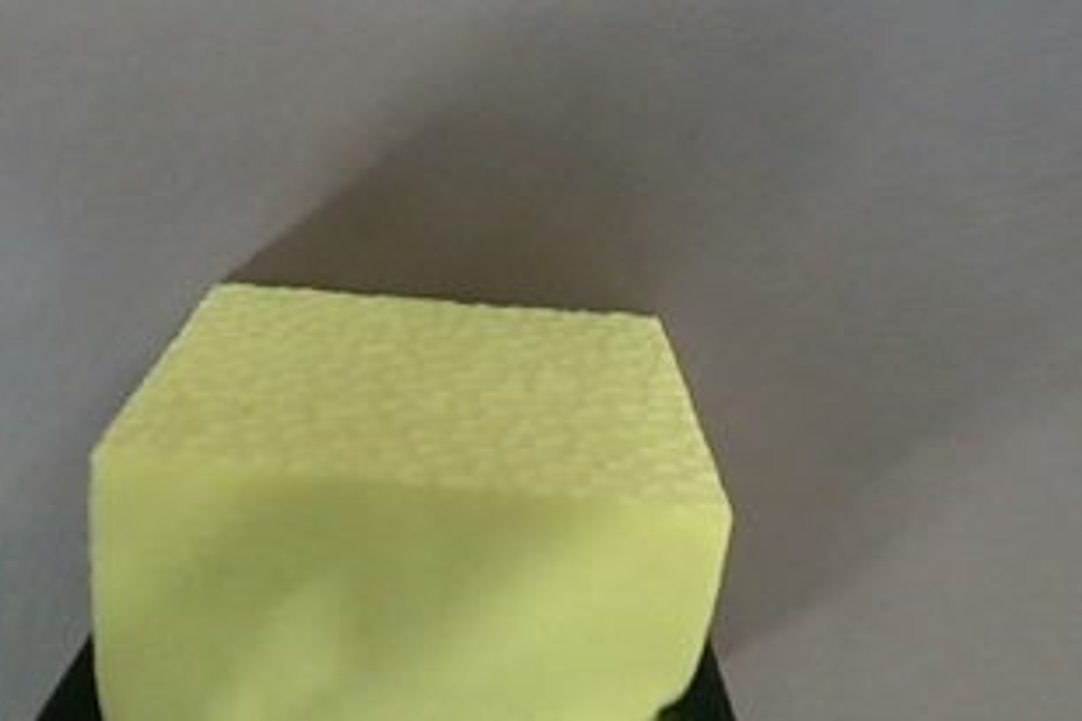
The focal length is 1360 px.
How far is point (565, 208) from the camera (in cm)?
18.1
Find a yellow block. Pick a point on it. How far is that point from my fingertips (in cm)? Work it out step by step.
Where the fingertips would meet: at (398, 666), depth ≈ 16.4 cm
Yellow block: at (414, 537), depth ≈ 12.6 cm
Ahead = object depth - fingertip depth = 12.6 - 16.4 = -3.8 cm
Right of the fingertips ≈ 0.4 cm
Down from the fingertips ≈ -2.6 cm
Distance = √(ahead² + right² + down²) = √((-3.8)² + 0.4² + (-2.6)²) = 4.6 cm
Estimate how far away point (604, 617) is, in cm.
12.7
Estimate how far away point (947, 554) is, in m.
0.190
